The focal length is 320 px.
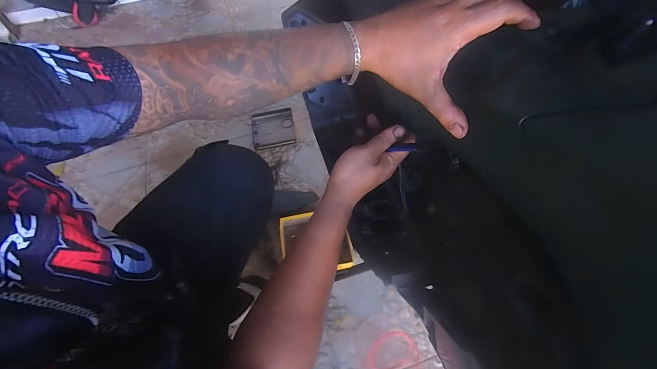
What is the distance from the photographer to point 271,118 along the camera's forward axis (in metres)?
1.13

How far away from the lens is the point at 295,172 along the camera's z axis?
0.99 metres

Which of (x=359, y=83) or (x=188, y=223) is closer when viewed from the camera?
(x=188, y=223)

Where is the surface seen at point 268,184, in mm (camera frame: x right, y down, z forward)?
(-93, 0, 493)

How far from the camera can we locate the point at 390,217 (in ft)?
1.78

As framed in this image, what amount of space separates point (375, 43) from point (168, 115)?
23.7cm

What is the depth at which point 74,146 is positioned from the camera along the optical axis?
29.8 cm

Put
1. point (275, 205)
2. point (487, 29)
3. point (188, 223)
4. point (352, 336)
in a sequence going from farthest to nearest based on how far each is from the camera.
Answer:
point (275, 205)
point (352, 336)
point (188, 223)
point (487, 29)

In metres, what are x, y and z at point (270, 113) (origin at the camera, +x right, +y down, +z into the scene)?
(-0.206, -0.253, 1.128)

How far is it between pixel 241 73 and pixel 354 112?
375 millimetres

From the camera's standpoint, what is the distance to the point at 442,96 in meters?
0.30

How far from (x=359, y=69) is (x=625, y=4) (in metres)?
0.21

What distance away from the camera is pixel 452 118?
0.991 ft

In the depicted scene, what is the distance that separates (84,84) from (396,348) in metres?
0.73

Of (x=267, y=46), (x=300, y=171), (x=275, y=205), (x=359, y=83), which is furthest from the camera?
(x=300, y=171)

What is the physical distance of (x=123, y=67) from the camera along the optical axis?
0.30m

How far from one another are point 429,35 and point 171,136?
3.482ft

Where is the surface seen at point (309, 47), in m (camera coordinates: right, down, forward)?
(-0.019, -0.138, 0.320)

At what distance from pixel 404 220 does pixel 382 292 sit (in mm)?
324

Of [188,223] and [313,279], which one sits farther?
[188,223]

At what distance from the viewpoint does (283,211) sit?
0.87m

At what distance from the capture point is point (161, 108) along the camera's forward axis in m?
0.34
